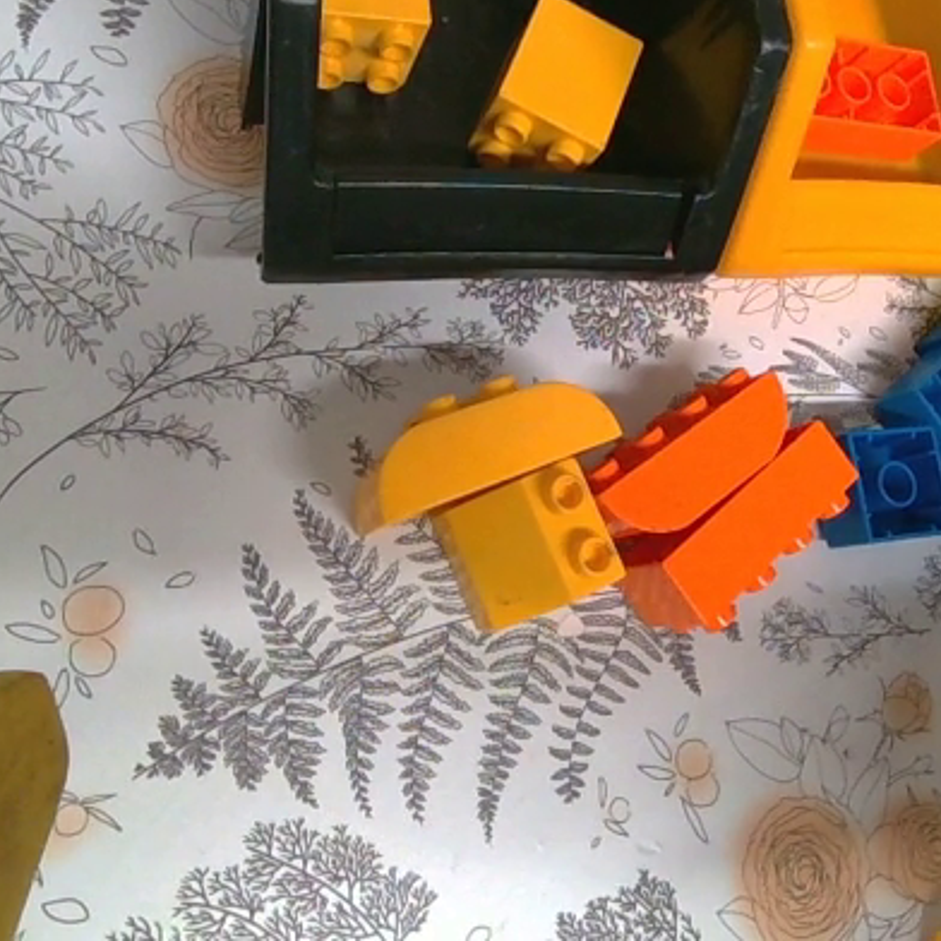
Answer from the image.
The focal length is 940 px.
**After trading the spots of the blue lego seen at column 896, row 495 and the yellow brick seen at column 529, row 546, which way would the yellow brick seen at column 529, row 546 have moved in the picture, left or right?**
right

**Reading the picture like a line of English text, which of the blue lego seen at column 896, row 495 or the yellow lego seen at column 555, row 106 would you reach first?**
the yellow lego

